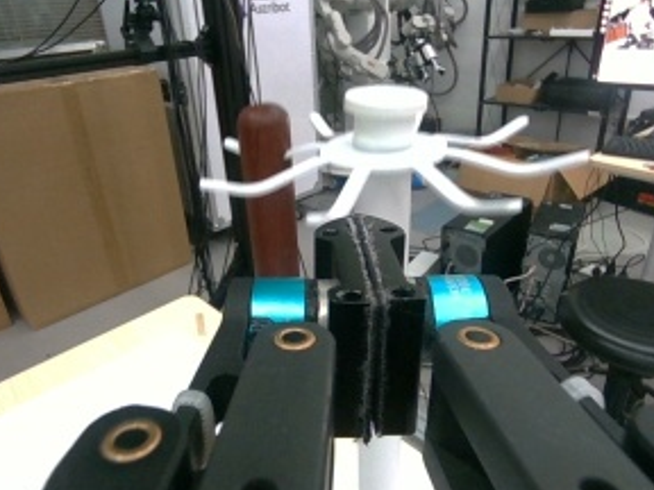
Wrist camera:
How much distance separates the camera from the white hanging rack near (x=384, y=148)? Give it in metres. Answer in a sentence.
The depth is 0.15 meters.

